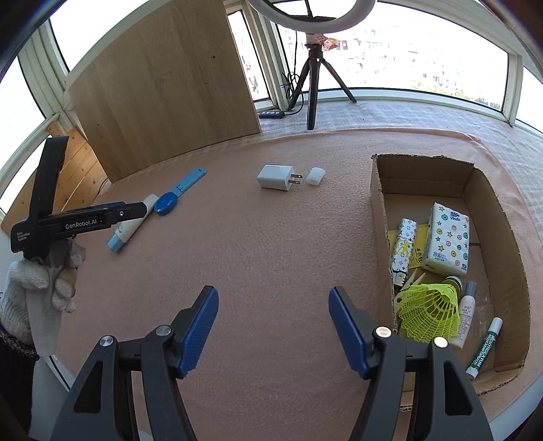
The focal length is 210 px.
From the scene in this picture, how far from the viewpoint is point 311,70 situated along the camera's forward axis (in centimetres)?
32.9

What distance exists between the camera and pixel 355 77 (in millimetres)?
427

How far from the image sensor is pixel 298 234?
0.849 feet

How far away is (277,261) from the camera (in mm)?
246

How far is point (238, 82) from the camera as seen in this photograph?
351 millimetres

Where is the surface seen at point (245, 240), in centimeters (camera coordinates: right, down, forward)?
(-3.6, 0.6, 27.5)

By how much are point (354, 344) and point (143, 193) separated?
1.714ft

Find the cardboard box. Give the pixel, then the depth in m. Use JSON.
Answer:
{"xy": [379, 203], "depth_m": 0.187}

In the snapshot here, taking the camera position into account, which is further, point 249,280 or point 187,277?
point 187,277

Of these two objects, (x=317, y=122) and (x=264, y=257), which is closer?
(x=264, y=257)

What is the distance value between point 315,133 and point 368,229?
0.787 feet

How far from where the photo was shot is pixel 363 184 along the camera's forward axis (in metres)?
0.278

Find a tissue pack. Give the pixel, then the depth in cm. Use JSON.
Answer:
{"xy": [447, 244], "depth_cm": 16.3}

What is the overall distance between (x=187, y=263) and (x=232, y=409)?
0.201m

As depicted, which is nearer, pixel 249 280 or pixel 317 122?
pixel 249 280

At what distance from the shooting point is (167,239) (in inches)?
12.43

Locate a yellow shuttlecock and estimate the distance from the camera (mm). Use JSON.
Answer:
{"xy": [429, 314], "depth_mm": 152}

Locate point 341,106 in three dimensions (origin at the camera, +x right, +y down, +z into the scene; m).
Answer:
(0.178, -0.332, 0.442)

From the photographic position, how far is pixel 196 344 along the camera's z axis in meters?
0.077

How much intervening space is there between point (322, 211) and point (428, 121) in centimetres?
40.5
